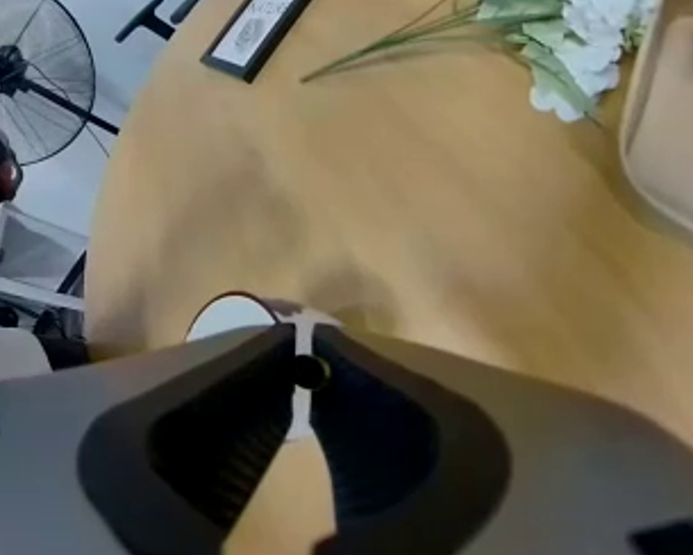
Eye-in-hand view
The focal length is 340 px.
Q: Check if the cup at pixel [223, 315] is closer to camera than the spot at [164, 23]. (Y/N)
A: Y
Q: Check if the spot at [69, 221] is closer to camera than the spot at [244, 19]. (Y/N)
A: N
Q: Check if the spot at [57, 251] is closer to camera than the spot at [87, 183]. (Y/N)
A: N
